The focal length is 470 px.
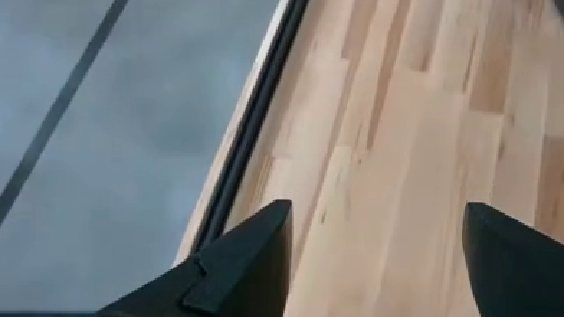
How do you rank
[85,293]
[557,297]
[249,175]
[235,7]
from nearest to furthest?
[557,297]
[249,175]
[85,293]
[235,7]

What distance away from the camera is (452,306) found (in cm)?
41.9

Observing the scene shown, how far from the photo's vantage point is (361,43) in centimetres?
57.5

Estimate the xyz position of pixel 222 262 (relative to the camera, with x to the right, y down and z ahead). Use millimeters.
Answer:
(-9, 16, 76)

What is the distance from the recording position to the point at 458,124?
49.0cm

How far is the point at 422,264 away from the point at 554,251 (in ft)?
1.277

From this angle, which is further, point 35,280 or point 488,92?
point 35,280

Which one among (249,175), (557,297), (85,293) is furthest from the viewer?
(85,293)

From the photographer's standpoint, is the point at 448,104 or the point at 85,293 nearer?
the point at 448,104

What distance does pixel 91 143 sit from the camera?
1933 millimetres

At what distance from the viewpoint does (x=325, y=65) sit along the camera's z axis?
1.894ft

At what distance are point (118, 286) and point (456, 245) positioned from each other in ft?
4.676

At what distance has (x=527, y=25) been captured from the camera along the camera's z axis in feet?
1.687

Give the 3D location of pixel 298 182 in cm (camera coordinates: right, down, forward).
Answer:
(2.0, 2.6, 52.2)

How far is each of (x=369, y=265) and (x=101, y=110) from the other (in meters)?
1.760

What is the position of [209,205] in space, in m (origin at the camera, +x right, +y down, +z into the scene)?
(-0.078, 0.051, 0.530)

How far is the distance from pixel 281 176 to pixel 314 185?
0.134 feet

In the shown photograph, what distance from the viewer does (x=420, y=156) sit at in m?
0.489

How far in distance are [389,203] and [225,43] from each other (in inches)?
62.73

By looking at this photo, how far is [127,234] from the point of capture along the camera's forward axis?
171.1cm

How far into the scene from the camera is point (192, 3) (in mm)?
2107

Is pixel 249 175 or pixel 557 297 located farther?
pixel 249 175

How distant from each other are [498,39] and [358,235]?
0.284 metres
